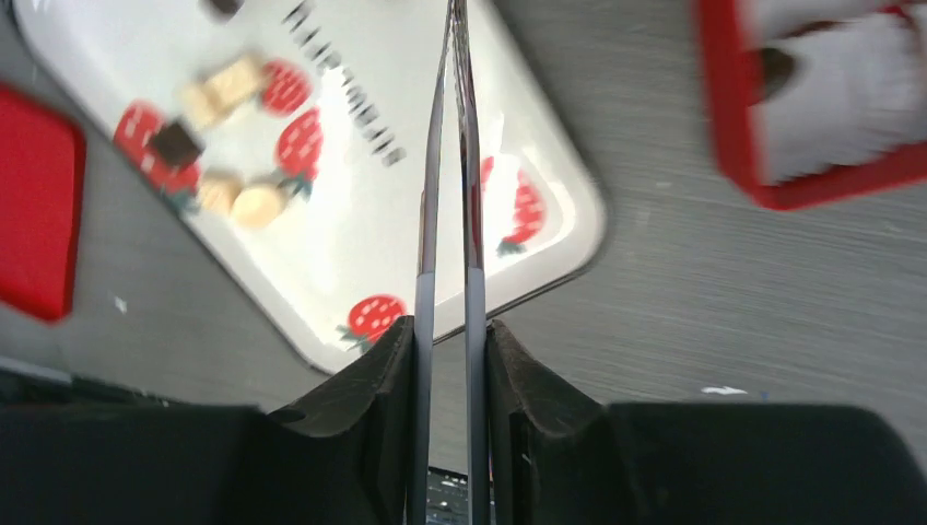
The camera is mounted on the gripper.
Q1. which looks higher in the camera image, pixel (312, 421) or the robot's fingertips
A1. In the camera image, the robot's fingertips appear higher than pixel (312, 421).

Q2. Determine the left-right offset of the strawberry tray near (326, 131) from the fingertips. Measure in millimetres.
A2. Something like 82 millimetres left.

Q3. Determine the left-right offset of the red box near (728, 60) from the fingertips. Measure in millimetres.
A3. Something like 131 millimetres right.

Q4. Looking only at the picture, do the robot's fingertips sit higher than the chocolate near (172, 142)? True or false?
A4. False.

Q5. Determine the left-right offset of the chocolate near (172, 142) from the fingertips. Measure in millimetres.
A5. Something like 188 millimetres left.

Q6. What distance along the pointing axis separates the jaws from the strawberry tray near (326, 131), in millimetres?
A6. 184 millimetres more.

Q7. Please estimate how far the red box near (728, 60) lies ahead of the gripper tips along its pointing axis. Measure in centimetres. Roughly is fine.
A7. Approx. 13 centimetres.

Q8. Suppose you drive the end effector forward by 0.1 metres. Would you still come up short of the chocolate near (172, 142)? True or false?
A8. true

